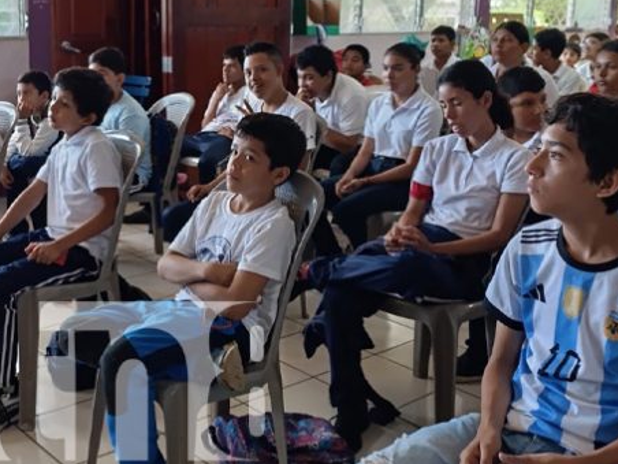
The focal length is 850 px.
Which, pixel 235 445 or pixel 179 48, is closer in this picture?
pixel 235 445

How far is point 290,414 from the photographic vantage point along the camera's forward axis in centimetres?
227

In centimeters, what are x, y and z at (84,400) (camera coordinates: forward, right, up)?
(259, -70, -52)

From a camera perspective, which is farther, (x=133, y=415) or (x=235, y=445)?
(x=235, y=445)

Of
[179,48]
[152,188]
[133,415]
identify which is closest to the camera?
[133,415]

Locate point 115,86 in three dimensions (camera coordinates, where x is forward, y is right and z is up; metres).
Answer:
(3.98, -0.92, 0.69)

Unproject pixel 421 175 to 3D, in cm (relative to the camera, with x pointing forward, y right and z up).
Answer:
(259, 34, 17)

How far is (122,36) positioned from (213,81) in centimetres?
83

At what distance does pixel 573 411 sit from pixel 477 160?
1.20 metres

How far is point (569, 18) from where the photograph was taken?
10.7 metres

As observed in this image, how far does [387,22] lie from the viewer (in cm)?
852

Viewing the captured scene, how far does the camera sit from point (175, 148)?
13.3 ft

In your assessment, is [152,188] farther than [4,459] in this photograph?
Yes

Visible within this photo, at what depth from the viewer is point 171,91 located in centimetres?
553

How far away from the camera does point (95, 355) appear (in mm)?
2045

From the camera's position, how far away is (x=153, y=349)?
177 centimetres

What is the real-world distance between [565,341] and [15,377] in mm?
1661

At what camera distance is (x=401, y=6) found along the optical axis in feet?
28.2

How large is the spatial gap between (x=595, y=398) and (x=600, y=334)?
4.1 inches

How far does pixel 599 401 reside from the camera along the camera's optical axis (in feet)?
4.39

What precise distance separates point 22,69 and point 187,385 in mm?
4400

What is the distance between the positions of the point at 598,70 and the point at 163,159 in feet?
6.55

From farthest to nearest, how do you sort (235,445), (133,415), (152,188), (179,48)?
(179,48), (152,188), (235,445), (133,415)
